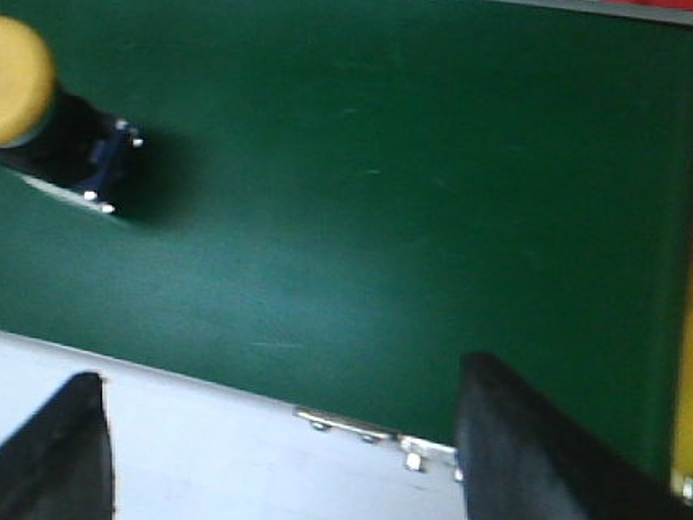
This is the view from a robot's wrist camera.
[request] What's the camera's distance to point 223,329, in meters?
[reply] I'd say 0.262 meters.
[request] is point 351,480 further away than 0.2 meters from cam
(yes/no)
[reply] Yes
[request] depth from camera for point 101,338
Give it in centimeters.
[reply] Roughly 26.3 centimeters.
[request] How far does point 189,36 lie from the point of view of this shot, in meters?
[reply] I'd estimate 0.284 meters.
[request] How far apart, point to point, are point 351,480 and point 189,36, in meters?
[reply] 0.179 meters or so.
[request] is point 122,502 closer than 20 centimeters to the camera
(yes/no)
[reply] No
